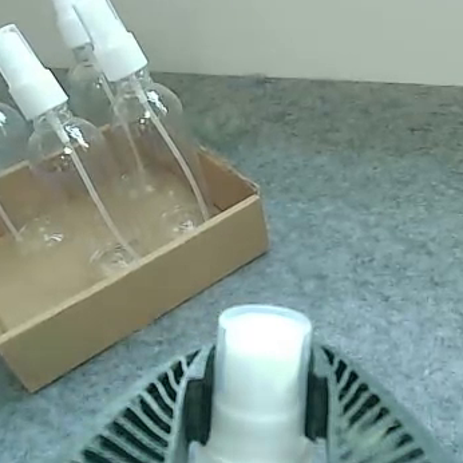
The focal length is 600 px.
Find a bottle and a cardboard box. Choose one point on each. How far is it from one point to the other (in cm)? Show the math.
Bottle: at (68, 153), depth ≈ 30.5 cm
Cardboard box: at (48, 324), depth ≈ 28.5 cm
Offset across the image ≈ 8.4 cm
Depth offset = 30.5 - 28.5 = 2.0 cm
Total distance = √(offset across the image² + depth offset²) = √(8.4² + 2.0²) = 8.6 cm
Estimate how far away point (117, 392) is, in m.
0.29
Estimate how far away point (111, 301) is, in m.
0.30
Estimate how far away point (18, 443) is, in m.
0.28
